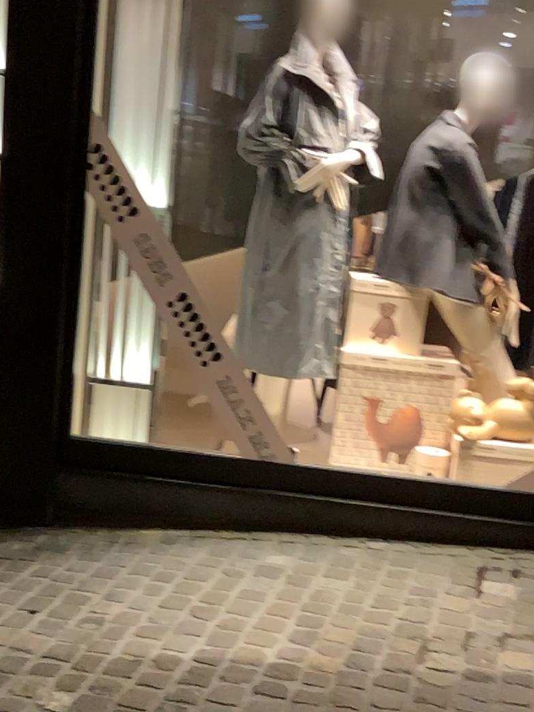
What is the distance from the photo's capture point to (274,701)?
2807mm

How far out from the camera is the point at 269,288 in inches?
169

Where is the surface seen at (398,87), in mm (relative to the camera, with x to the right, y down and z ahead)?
(544, -1112, 4657)

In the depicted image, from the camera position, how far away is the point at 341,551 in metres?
3.84

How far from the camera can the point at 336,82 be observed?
14.3 feet

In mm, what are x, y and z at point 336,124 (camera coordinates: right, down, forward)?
(270, -903, 4351)

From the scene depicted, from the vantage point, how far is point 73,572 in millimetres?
3579

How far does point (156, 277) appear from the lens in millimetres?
3990

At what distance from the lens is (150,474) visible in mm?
4122

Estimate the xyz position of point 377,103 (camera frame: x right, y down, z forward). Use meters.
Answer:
(0.46, -1.05, 4.66)

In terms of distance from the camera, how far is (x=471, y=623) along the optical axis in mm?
3322

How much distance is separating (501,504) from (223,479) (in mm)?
1033

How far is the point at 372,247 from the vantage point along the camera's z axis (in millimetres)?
4495
